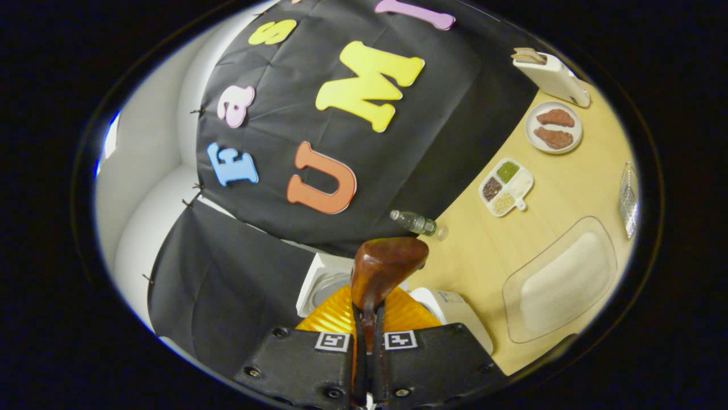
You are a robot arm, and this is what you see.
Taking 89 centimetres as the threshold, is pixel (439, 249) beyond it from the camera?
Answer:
no
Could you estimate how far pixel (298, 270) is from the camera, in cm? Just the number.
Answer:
84.5
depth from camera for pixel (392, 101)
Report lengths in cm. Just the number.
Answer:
51.0
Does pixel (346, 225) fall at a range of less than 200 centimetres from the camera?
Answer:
yes
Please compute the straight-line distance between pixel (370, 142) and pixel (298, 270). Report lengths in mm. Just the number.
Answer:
756
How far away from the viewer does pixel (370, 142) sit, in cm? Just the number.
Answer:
61.1
